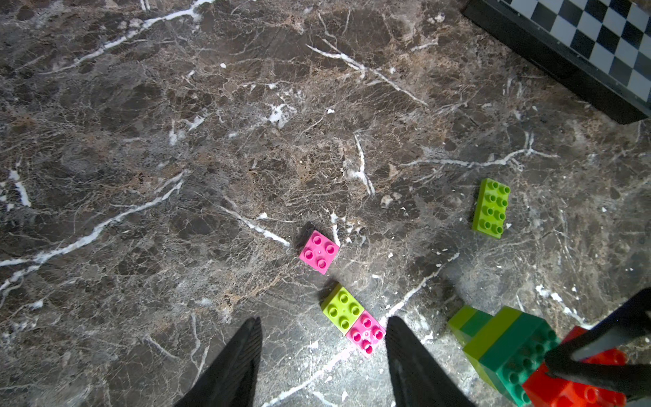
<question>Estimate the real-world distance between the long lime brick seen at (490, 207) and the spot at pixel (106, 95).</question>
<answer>Around 0.458 metres.</answer>
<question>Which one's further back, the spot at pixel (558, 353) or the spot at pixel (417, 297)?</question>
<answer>The spot at pixel (417, 297).</answer>
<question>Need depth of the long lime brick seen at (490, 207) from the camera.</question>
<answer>Around 0.278 metres.</answer>
